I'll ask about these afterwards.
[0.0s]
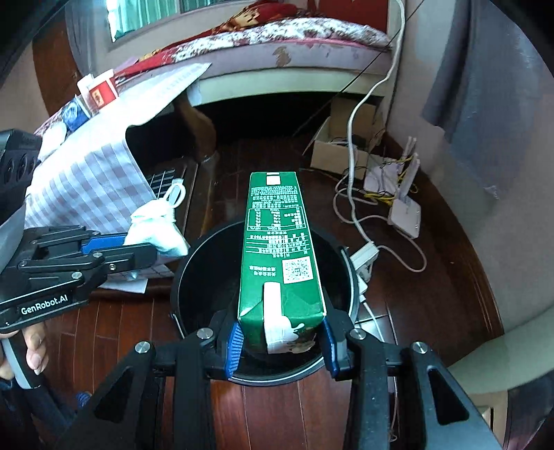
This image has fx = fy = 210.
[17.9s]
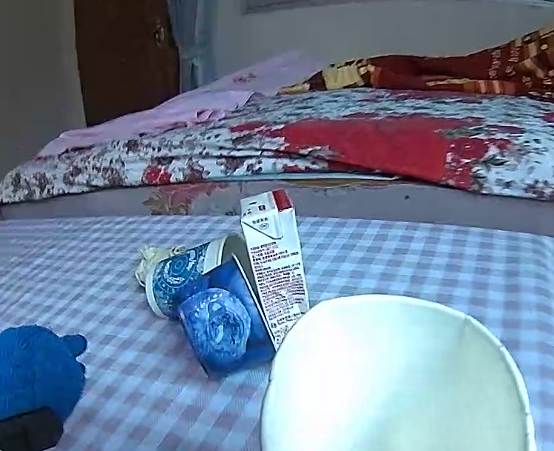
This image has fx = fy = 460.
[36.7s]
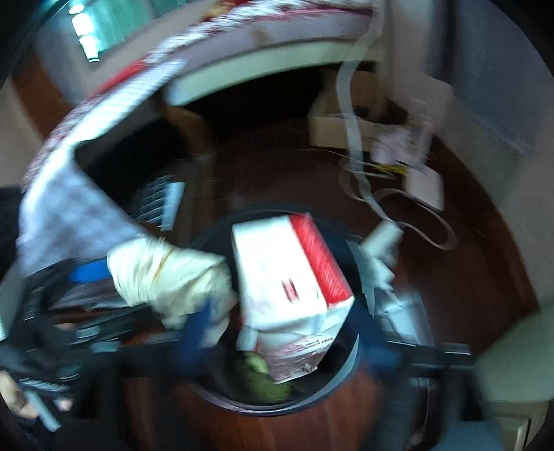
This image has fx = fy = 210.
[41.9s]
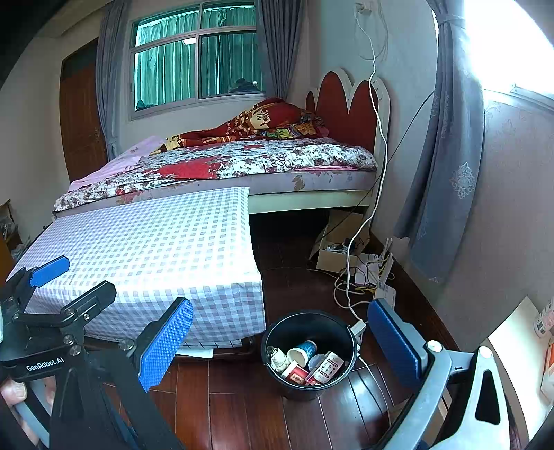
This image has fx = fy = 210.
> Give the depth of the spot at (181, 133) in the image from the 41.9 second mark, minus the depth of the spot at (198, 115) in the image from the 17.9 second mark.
0.880 metres
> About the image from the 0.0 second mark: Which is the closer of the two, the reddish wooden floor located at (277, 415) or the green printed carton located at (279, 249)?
the green printed carton
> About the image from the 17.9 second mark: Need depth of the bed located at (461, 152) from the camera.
0.575 metres
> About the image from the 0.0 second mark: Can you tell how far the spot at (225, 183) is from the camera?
0.740 metres
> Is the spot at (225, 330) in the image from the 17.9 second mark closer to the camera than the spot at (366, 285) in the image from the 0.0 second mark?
yes
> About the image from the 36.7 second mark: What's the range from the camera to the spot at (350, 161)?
0.606 metres
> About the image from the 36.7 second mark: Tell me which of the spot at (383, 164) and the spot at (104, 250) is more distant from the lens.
the spot at (383, 164)
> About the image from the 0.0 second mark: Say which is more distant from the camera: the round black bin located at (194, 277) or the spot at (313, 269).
the round black bin located at (194, 277)
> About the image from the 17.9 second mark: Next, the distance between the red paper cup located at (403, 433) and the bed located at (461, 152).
0.532 metres
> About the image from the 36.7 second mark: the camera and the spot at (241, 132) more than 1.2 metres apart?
no
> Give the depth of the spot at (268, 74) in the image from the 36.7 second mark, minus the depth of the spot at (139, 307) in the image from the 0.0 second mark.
0.125 metres
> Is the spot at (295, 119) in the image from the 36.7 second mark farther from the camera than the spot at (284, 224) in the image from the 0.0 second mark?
yes
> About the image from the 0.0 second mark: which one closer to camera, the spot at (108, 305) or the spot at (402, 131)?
the spot at (108, 305)
